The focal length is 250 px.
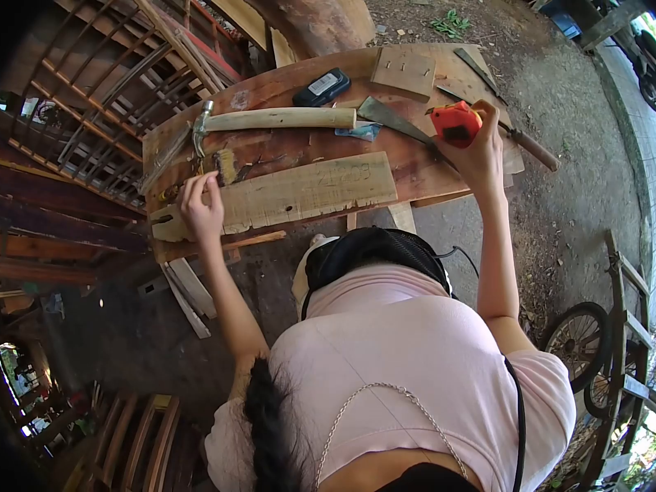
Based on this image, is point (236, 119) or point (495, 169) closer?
point (495, 169)

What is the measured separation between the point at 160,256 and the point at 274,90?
16.80 inches

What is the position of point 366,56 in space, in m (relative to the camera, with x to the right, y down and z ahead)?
(0.067, -0.369, 0.383)

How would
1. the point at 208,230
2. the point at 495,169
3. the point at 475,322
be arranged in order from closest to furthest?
1. the point at 475,322
2. the point at 495,169
3. the point at 208,230

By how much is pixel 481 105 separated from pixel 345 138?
231 millimetres

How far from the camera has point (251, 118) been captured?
0.387 m

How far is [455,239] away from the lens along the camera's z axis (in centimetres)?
125.8

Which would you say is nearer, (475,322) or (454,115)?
(475,322)

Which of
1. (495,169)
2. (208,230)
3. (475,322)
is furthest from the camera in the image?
(208,230)

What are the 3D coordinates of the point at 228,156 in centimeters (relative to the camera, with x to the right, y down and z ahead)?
(-18.4, -16.3, 41.6)

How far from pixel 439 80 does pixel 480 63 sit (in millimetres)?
125

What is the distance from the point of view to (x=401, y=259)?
16.17 inches

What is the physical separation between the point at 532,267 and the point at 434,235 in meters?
0.717

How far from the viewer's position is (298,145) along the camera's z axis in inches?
16.21

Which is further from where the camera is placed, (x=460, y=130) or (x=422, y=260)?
(x=422, y=260)

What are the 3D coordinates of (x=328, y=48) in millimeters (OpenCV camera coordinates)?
(-19, -961, 941)

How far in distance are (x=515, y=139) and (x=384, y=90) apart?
27.5 cm

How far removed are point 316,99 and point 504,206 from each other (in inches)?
13.54

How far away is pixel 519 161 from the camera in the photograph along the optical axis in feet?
1.195

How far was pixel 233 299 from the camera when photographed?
0.382m

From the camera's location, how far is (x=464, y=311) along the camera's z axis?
0.205 meters

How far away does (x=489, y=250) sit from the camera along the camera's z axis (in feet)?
0.956

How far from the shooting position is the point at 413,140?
0.386 metres
